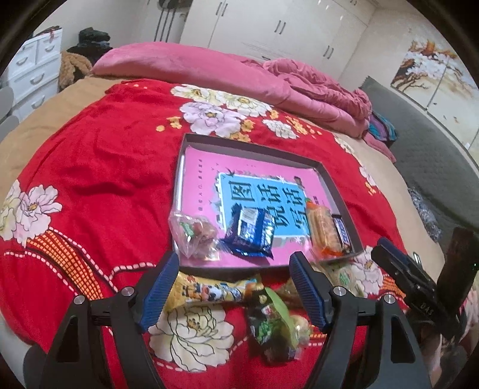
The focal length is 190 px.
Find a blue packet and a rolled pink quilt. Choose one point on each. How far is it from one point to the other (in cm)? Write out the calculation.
Blue packet: at (251, 233), depth ≈ 22.0 cm
Rolled pink quilt: at (239, 71), depth ≈ 56.5 cm
Gap in the image plane ≈ 53.6 cm
Depth gap = 56.5 - 22.0 = 34.5 cm
Distance = √(gap in the image plane² + depth gap²) = √(53.6² + 34.5²) = 63.7 cm
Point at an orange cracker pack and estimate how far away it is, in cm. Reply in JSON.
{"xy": [325, 230], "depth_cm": 26.5}
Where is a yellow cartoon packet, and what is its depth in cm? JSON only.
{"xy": [207, 292], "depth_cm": 15.3}
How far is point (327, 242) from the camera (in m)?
0.252
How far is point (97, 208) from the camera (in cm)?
19.4
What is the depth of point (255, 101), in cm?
52.7
